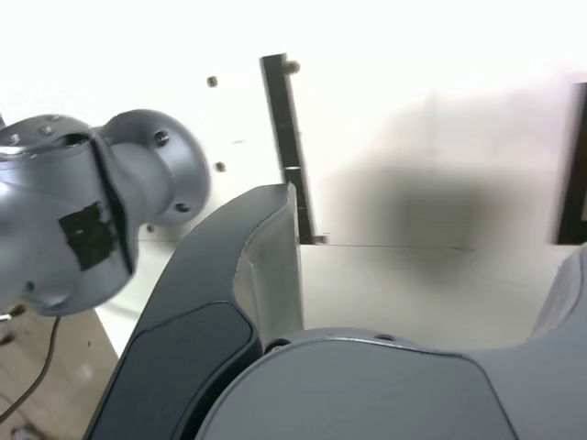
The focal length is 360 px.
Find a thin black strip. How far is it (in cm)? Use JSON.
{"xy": [278, 87], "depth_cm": 25.3}
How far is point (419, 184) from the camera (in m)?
0.255
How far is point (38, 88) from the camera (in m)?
0.314
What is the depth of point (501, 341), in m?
0.294
